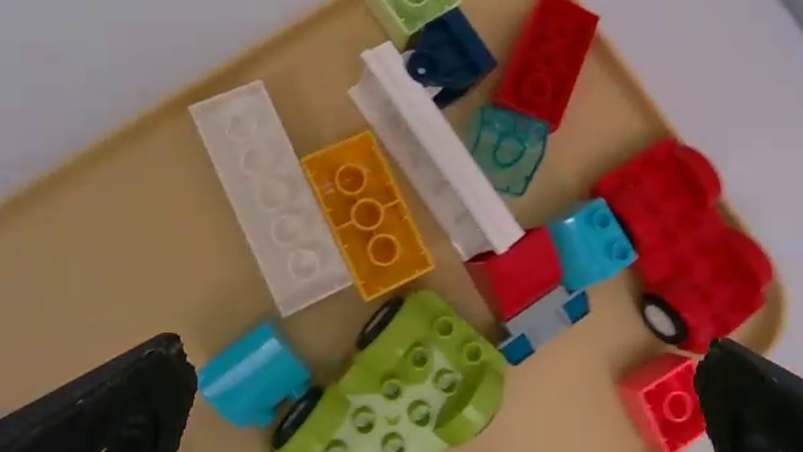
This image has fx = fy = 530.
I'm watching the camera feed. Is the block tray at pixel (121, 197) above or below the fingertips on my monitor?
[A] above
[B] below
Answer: A
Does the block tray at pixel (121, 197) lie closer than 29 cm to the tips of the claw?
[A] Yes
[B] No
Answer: A
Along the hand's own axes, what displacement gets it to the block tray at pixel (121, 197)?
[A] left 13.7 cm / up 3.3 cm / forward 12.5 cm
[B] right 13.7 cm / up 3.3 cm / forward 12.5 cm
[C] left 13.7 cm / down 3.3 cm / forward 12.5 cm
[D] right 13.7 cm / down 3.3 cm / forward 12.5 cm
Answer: C
